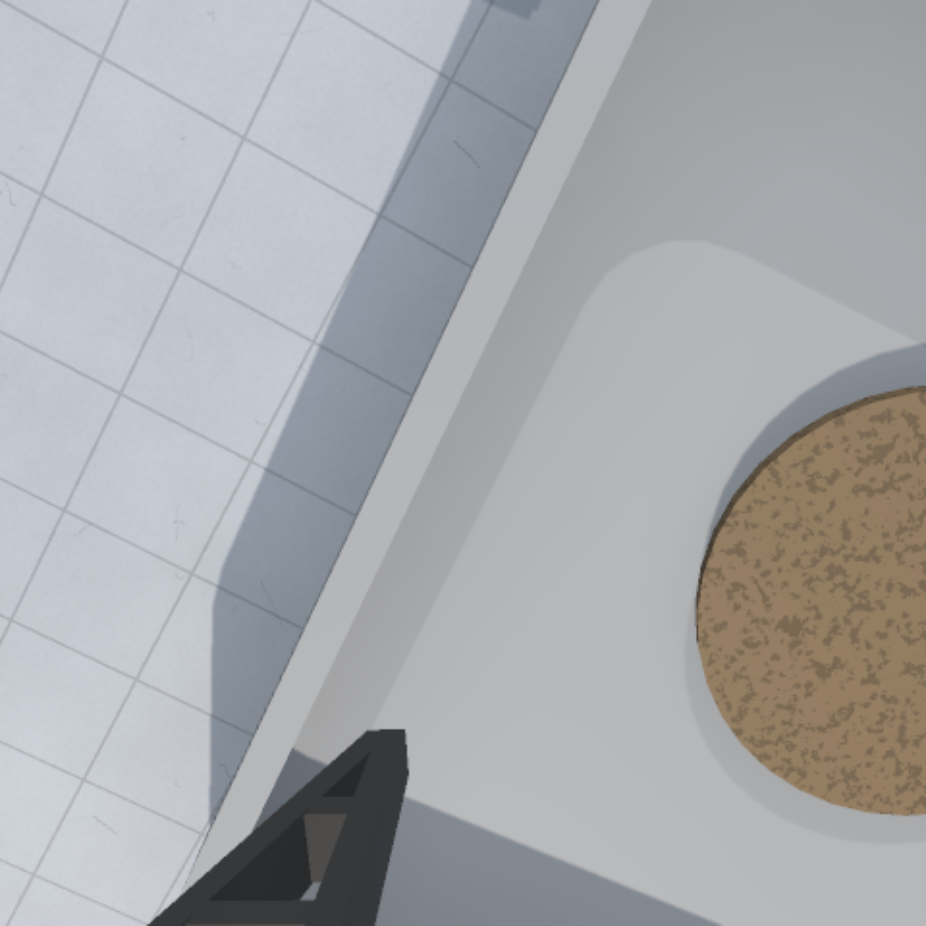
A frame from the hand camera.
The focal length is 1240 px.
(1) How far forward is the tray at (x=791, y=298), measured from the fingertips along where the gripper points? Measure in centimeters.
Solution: approx. 8 centimeters
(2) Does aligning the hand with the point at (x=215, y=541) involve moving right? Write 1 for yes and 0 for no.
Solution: 0
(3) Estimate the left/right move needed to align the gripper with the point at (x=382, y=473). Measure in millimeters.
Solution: left by 66 millimeters
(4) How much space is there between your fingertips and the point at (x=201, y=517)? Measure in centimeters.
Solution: approx. 14 centimeters
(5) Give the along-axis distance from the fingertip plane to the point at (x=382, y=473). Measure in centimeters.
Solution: approx. 6 centimeters
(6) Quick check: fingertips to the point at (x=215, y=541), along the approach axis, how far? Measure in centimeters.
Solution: approx. 8 centimeters
